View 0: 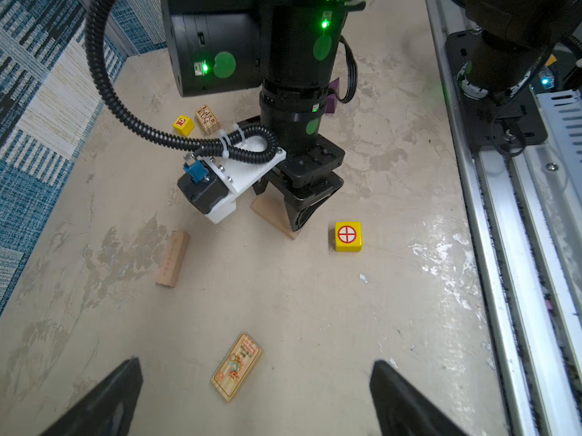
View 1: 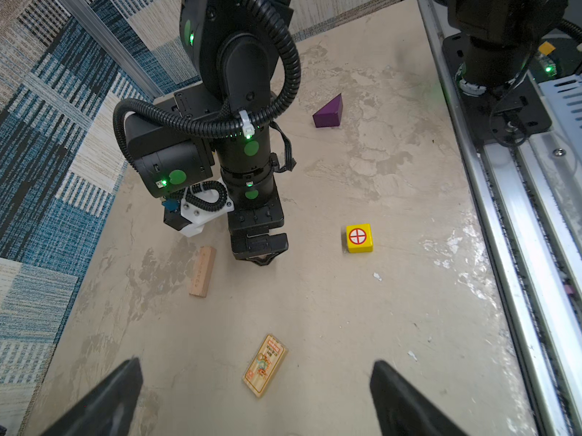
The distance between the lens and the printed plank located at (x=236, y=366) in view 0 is 27.2 centimetres.
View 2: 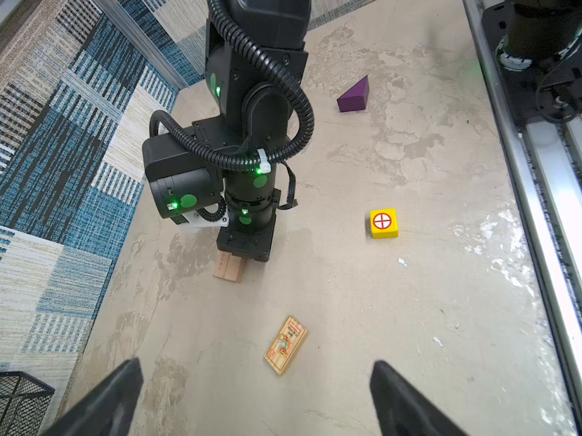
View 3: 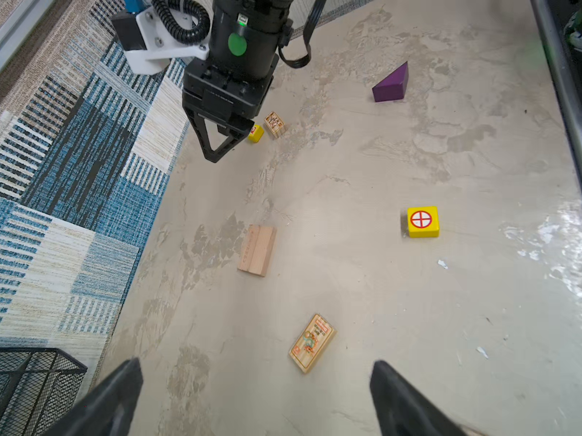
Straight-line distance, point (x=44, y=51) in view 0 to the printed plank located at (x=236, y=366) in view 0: 70.4 centimetres.
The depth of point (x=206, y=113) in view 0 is 43.6 centimetres.
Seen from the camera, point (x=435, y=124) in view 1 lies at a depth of 37.9 centimetres.
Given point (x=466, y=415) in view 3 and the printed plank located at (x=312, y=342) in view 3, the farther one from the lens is the printed plank located at (x=312, y=342) in view 3.
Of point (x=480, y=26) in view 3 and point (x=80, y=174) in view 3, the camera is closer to point (x=480, y=26) in view 3.
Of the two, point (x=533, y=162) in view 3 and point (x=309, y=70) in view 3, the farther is point (x=309, y=70) in view 3.
